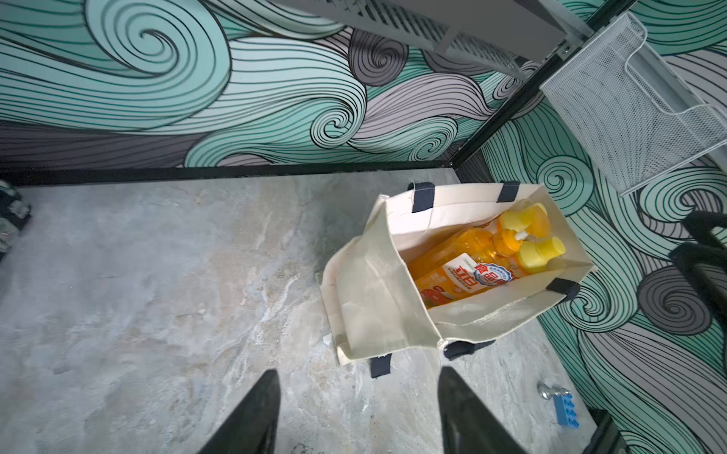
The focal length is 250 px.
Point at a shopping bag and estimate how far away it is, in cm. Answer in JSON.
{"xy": [374, 299], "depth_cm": 30.3}
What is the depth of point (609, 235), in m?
0.579
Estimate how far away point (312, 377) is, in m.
0.385
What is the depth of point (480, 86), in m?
0.609
